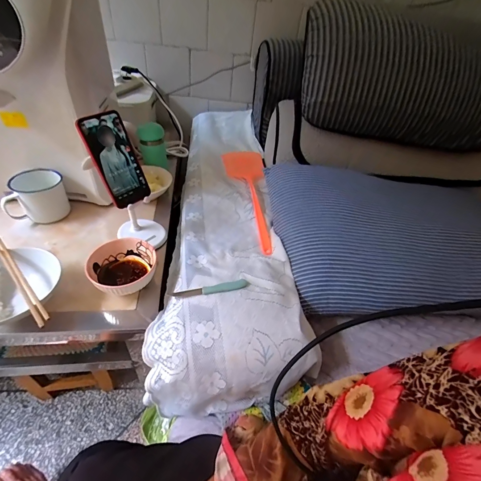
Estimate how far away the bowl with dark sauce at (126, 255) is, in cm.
50.8
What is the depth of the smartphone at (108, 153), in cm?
49.9
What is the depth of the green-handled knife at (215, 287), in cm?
49.5
